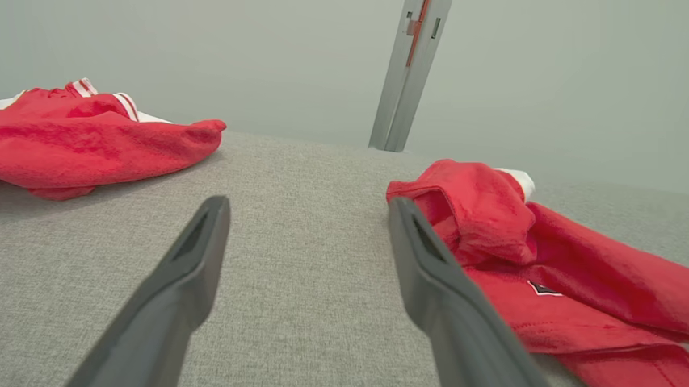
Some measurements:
Less than 52 centimetres from the camera: is that where the spot at (654, 94) is? no
Is the camera closer to the spot at (405, 36) than to the spot at (282, 315)? no
From this vantage point, how far off is the spot at (112, 290)? Tell me briefly. I'd say 22 centimetres.
distance camera the spot at (277, 101)
Tell me briefly. Maybe 74 centimetres.
